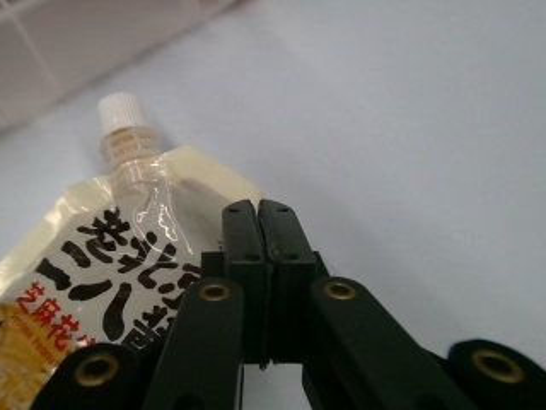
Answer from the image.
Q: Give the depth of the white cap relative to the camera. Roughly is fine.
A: The depth of the white cap is 13 cm.
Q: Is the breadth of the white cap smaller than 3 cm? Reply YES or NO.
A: YES
